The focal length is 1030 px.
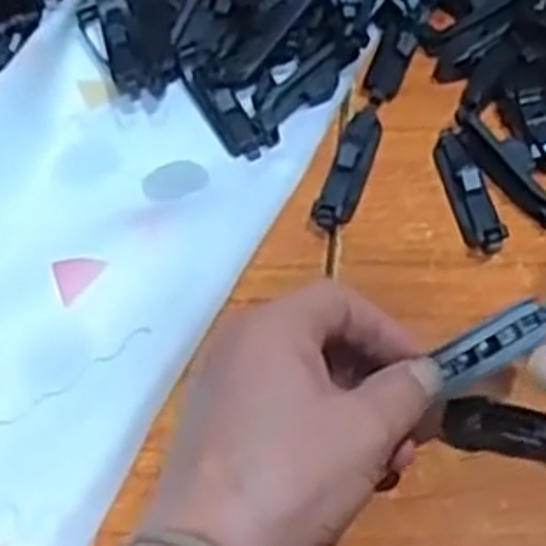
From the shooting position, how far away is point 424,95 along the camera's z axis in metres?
0.52

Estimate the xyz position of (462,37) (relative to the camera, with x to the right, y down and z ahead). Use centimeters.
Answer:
(9.5, -11.7, 51.5)

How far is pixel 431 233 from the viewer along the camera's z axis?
0.47 metres

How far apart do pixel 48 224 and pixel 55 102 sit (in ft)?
0.29

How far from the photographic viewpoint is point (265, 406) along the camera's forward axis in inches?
12.31

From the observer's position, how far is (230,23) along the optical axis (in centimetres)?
52.1

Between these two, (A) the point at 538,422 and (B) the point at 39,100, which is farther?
(B) the point at 39,100

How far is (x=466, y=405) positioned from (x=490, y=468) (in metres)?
0.03

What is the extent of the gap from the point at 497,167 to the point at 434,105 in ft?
0.18

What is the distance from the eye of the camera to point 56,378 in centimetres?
43.4

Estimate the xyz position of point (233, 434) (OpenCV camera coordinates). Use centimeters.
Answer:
(-1.2, 4.9, 30.9)

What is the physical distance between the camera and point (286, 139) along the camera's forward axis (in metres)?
0.51

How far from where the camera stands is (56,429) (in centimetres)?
41.9

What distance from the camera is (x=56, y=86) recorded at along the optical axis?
0.55 metres

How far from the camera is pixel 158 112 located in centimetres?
53.7

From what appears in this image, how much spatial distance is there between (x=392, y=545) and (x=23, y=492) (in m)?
0.14

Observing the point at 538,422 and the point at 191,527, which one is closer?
the point at 191,527

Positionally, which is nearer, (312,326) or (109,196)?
(312,326)

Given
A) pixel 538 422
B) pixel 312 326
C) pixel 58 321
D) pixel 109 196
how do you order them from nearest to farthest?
pixel 312 326 → pixel 538 422 → pixel 58 321 → pixel 109 196

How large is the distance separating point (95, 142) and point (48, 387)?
145mm

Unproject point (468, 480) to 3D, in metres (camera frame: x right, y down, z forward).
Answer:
(0.077, 0.081, 0.394)

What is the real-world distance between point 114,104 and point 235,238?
0.12 metres

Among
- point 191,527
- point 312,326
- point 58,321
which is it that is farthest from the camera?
point 58,321
